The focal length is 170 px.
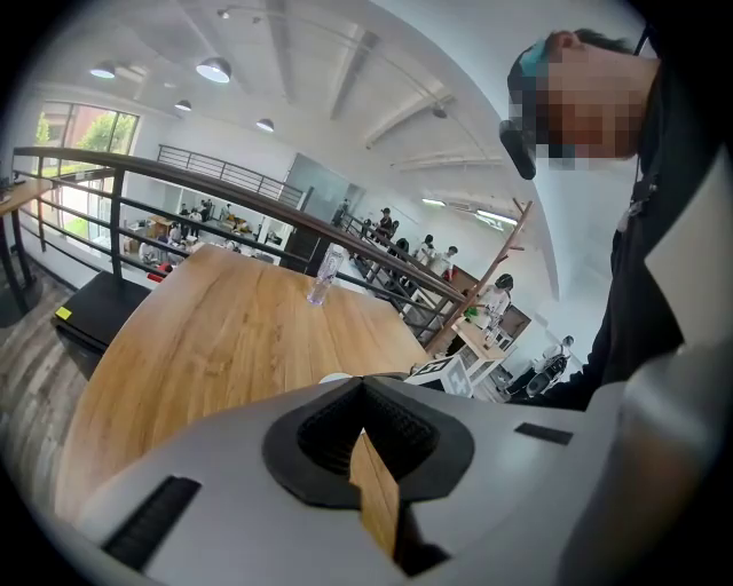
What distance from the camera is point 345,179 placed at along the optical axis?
213.74 inches

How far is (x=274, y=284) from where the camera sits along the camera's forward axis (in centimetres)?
58.8

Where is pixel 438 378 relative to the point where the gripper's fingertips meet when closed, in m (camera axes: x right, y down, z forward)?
(0.098, 0.067, 0.112)

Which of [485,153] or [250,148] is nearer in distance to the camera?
[485,153]

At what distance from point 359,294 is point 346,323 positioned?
297mm

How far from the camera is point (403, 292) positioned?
2231mm

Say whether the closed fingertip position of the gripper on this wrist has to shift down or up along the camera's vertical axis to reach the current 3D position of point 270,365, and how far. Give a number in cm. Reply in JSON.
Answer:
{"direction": "down", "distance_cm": 10.6}

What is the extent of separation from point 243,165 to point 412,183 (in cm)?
550.4

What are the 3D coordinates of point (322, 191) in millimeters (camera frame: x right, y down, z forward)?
(-1509, -3721, 5658)

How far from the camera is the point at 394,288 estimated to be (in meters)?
2.66

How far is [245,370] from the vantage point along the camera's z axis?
0.976ft

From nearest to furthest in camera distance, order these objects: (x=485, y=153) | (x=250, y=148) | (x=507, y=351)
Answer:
(x=485, y=153) → (x=507, y=351) → (x=250, y=148)

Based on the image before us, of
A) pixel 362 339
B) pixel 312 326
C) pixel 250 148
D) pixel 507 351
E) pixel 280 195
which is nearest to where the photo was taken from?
pixel 312 326

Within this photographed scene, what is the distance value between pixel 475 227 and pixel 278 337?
19.067ft

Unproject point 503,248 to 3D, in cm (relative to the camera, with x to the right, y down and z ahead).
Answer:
(74.5, -24.2, 76.5)

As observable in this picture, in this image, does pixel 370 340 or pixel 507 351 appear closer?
pixel 370 340

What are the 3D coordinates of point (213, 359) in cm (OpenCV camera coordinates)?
(-30.1, 13.3, 26.9)

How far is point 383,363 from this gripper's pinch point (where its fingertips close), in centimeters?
47.8

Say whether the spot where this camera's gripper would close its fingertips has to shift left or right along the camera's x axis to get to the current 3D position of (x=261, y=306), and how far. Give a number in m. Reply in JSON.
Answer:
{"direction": "left", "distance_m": 0.312}

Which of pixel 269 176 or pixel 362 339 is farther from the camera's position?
pixel 269 176

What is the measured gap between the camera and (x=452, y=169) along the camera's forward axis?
3.43 metres

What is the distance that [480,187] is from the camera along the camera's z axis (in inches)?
130.82

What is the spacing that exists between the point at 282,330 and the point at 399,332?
0.53 m

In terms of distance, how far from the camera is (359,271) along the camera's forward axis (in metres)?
3.51

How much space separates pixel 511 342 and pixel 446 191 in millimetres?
4626

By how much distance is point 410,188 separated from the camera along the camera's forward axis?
5.41 meters

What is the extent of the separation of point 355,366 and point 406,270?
0.76 meters
